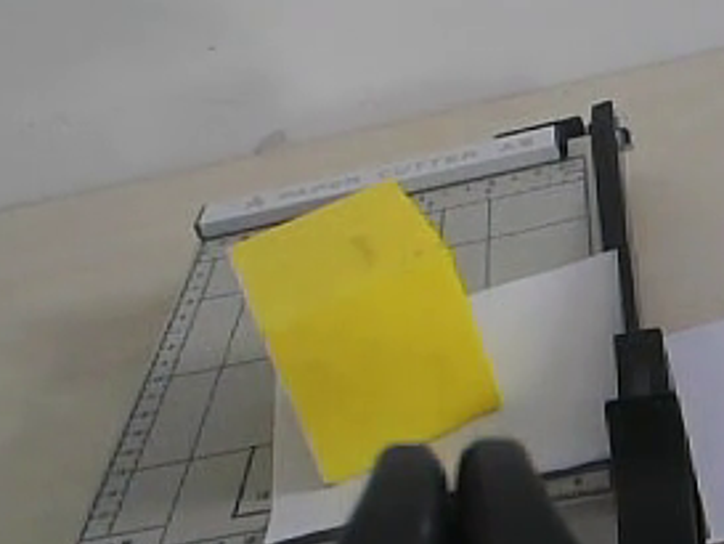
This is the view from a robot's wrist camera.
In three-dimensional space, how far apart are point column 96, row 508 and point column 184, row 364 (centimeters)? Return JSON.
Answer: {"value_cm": 7.5}
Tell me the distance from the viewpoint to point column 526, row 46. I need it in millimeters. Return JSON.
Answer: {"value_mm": 681}
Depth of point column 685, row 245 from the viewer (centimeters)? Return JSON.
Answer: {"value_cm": 52.5}
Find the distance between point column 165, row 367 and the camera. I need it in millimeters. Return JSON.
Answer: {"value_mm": 501}
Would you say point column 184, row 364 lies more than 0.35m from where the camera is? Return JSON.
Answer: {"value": true}
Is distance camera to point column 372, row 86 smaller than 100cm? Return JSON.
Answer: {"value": true}
